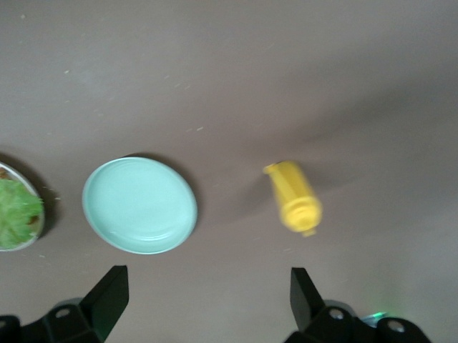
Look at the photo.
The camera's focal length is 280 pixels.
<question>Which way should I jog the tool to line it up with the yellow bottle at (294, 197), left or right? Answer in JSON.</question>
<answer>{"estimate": "right"}</answer>
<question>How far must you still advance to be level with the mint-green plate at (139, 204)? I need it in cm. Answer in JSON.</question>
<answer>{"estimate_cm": 34.9}</answer>
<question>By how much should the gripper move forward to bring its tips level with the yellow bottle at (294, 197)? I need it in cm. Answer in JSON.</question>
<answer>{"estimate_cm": 20.2}</answer>
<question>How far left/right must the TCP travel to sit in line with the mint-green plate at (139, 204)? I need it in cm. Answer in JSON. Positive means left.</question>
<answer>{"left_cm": 15.6}</answer>
